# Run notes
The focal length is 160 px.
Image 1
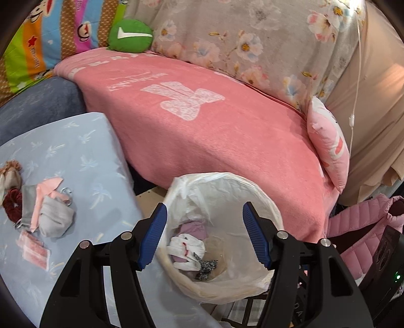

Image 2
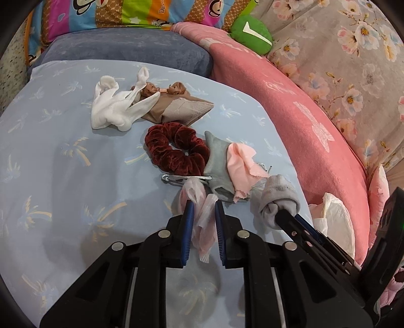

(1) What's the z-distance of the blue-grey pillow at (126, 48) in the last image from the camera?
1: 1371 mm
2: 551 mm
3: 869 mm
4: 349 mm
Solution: 4
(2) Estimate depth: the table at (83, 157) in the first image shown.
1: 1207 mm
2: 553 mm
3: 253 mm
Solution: 3
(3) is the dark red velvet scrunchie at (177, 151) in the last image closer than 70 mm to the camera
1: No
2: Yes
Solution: 1
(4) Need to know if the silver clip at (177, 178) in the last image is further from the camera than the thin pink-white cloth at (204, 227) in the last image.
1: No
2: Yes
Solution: 2
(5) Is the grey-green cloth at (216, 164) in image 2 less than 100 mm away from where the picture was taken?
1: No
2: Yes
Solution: 1
